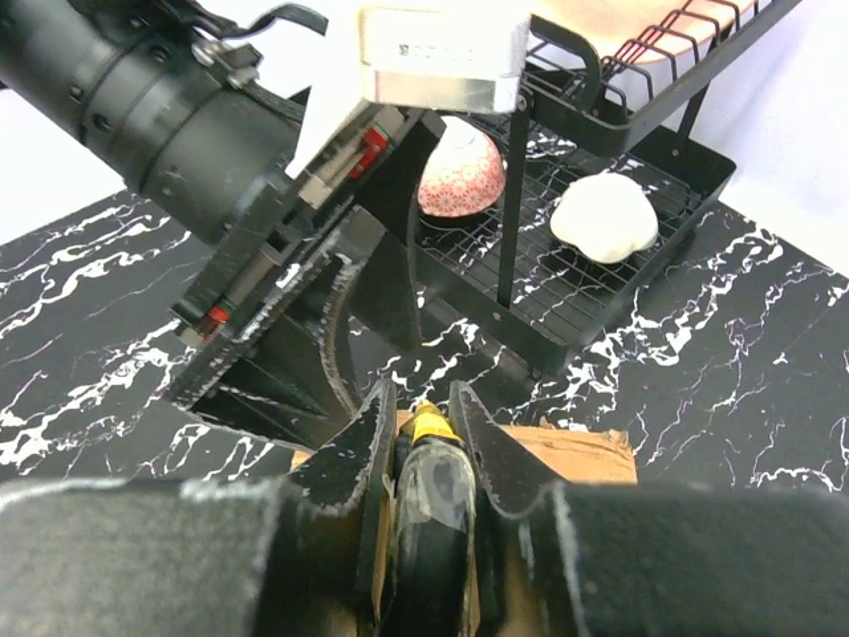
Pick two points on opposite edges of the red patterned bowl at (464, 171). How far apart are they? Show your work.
Actual size: about 8.7 cm
Edge pixels: (450, 217), (481, 132)
Apparent size = sqrt((481 - 450)^2 + (217 - 132)^2) = 90 px
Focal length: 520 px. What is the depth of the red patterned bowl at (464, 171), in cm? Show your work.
Distance = focal length * actual size / apparent size = 520 * 8.7 / 90 = 50.3 cm
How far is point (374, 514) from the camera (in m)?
0.071
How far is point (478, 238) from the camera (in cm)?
53.3
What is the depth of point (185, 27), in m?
0.165
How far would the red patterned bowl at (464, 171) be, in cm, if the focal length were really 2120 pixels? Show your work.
Distance = focal length * actual size / apparent size = 2120 * 8.7 / 90 = 204.9 cm
